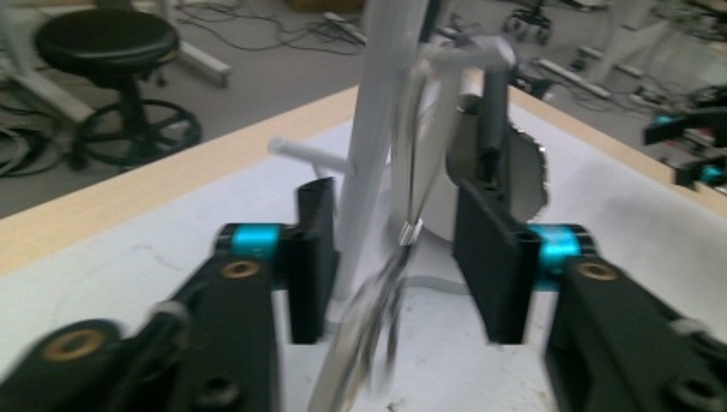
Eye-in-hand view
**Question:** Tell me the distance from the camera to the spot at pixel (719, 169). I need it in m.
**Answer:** 0.329 m

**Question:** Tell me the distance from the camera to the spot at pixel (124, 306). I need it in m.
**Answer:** 0.249 m

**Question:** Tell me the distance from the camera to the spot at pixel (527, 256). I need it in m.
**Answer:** 0.076 m

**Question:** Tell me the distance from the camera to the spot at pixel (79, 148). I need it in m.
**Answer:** 1.084 m

